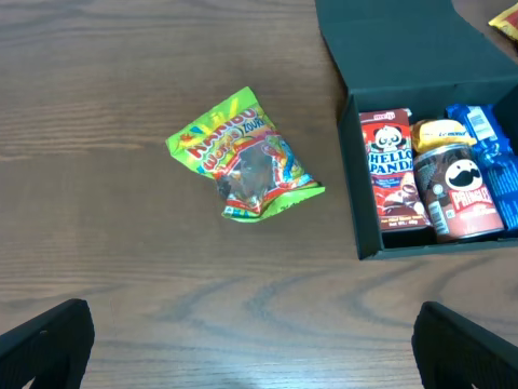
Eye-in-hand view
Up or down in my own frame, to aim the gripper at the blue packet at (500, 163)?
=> Down
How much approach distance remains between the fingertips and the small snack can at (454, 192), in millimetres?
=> 261 millimetres
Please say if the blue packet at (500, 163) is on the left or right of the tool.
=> Right
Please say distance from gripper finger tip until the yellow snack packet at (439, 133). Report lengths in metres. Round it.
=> 0.39 metres
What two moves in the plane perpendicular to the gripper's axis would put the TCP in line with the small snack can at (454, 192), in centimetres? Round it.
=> Right: 22 centimetres and down: 9 centimetres
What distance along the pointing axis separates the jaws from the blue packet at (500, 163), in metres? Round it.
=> 0.30 metres
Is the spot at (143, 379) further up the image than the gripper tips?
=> No
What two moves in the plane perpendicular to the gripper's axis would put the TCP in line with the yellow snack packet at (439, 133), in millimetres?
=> Right: 218 millimetres and down: 40 millimetres
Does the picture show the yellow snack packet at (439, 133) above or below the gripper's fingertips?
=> Above
